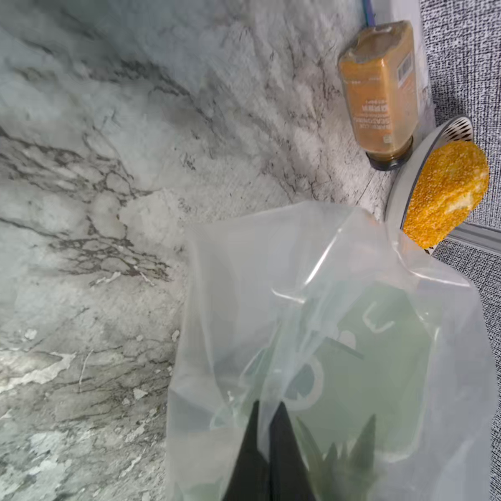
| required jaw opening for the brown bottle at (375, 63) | 5.7 cm |
